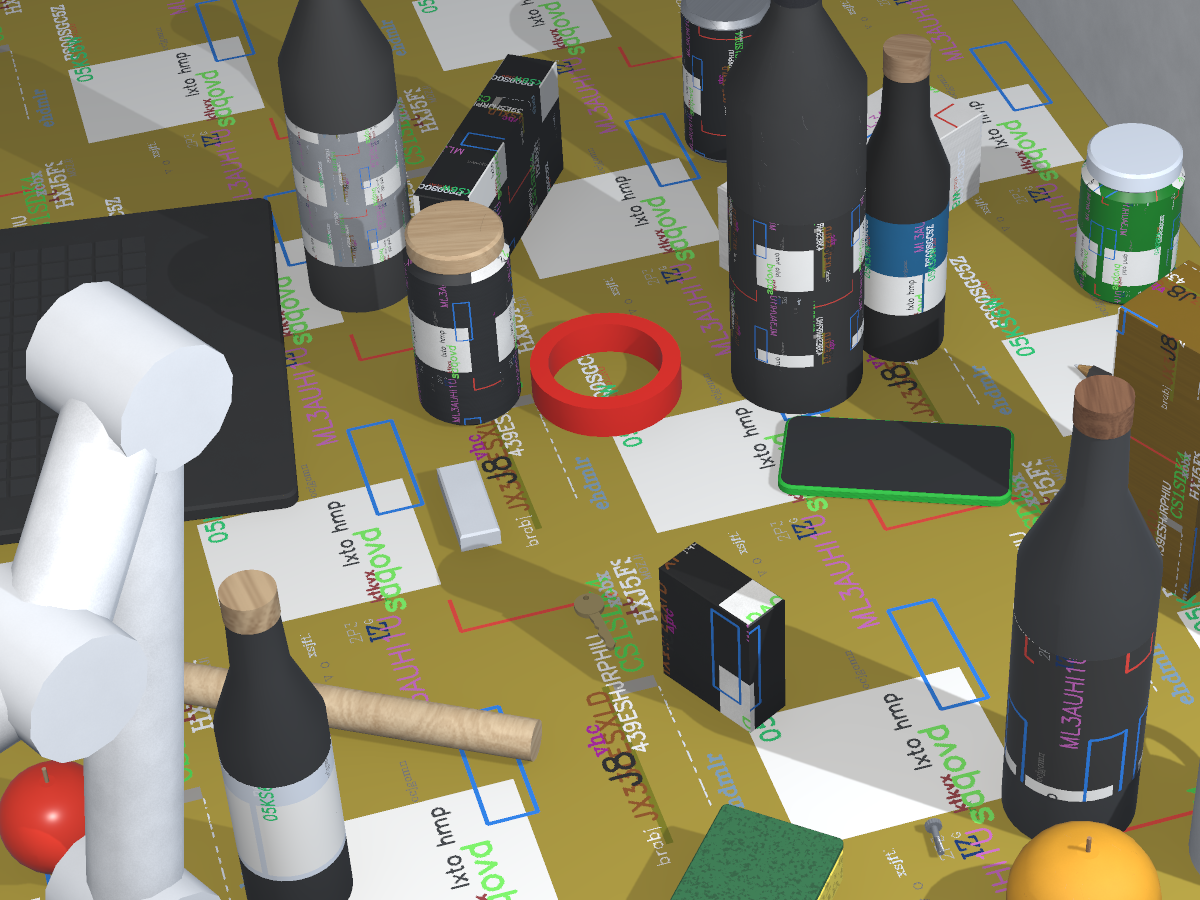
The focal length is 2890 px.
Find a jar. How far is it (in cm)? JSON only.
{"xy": [1128, 211], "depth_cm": 191.5}
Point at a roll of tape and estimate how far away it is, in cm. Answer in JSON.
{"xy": [614, 408], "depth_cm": 188.1}
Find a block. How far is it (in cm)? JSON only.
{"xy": [468, 506], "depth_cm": 183.1}
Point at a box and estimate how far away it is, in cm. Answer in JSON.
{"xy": [503, 147], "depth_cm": 199.0}
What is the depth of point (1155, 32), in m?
2.321
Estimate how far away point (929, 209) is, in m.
1.861
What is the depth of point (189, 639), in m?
1.773
